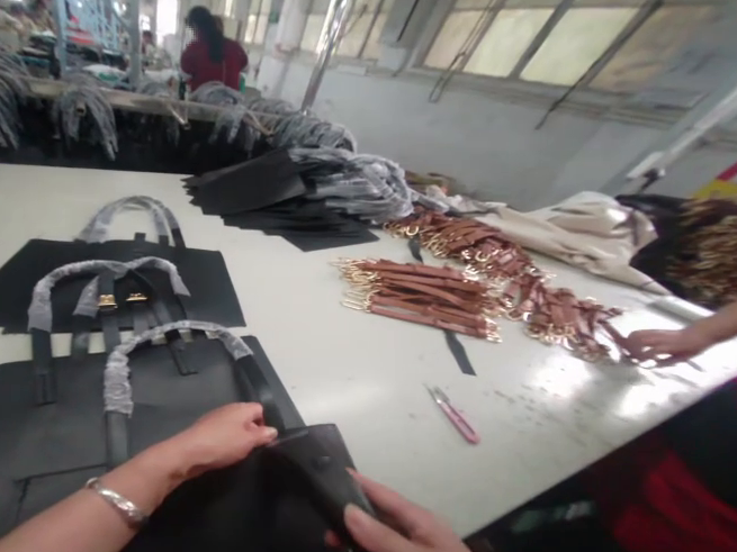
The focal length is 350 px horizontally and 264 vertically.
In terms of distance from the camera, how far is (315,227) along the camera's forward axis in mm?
940

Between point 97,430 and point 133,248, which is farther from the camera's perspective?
point 133,248

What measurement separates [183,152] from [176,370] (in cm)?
159.8

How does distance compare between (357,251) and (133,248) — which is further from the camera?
(357,251)

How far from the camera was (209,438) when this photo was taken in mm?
264

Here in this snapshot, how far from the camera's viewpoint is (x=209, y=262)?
645 millimetres

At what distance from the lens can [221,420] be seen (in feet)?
0.945

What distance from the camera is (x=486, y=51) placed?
3.532m

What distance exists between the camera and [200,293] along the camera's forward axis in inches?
21.54

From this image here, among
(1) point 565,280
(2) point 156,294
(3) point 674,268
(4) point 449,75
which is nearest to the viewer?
(2) point 156,294

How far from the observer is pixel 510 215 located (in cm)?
140.3

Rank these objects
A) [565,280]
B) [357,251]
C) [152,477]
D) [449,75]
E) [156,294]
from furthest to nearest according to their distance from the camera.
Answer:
[449,75] → [565,280] → [357,251] → [156,294] → [152,477]

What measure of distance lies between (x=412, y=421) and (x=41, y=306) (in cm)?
54.6

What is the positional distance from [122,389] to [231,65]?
324.6cm

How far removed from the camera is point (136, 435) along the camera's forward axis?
30.4 centimetres

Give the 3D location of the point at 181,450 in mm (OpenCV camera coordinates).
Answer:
(-144, 185, 242)

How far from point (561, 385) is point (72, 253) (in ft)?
2.871

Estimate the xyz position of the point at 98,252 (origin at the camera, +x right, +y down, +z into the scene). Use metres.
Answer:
(-0.477, -0.061, 0.533)

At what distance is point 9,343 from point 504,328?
82.8cm

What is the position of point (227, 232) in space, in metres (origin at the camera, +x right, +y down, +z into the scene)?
(-0.332, -0.141, 0.797)

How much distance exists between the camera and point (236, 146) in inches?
59.57

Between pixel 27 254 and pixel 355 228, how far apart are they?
30.51 inches
